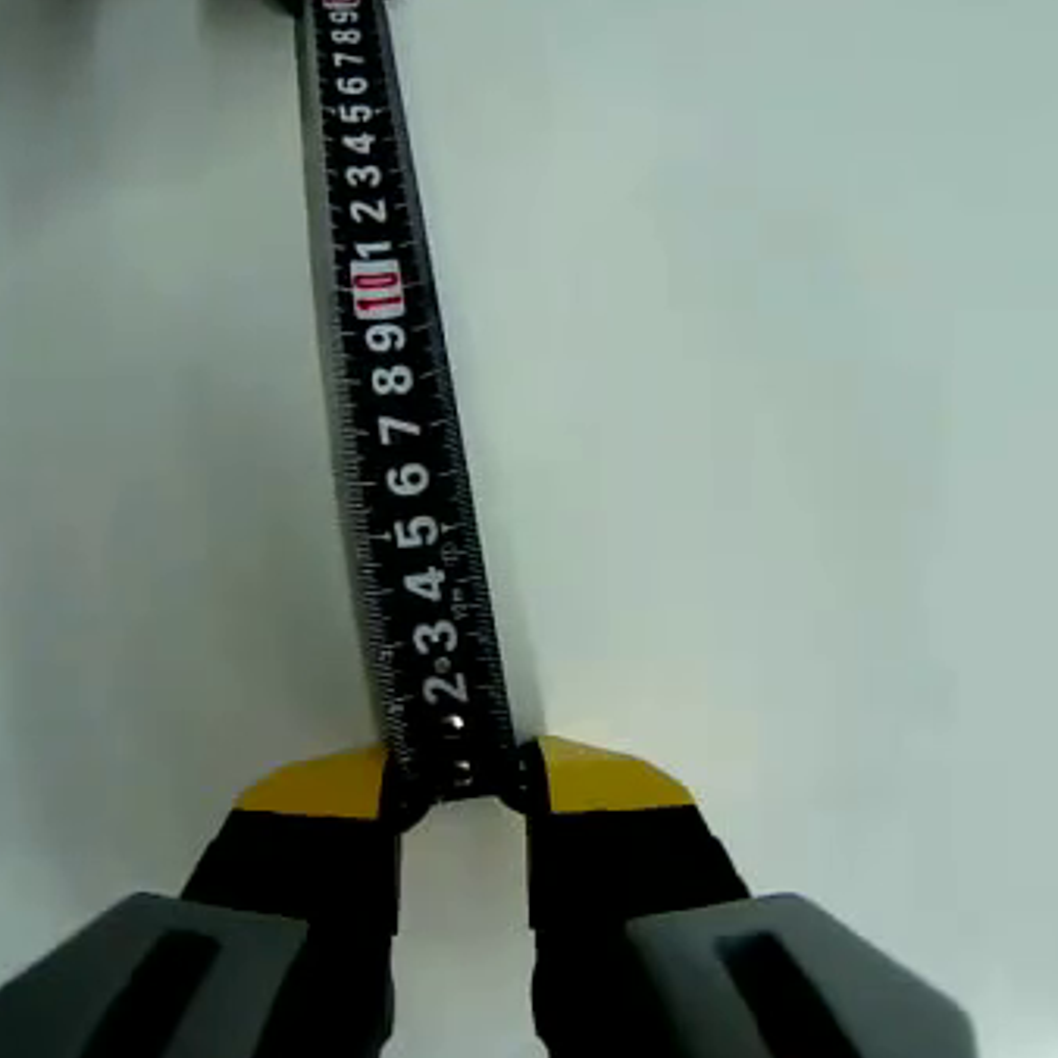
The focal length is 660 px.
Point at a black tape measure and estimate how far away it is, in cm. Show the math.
Position in the image: (399, 442)
Edges: (334, 404), (448, 384)
Apparent size = sqrt((448 - 334)**2 + (404 - 384)**2) = 116 px
True size ~ 2.2 cm
Depth = focal length * true size / apparent size = 660 * 2.2 / 116 = 12.5 cm
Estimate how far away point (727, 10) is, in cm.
16.7
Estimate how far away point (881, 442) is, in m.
0.14
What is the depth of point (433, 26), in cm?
16.4
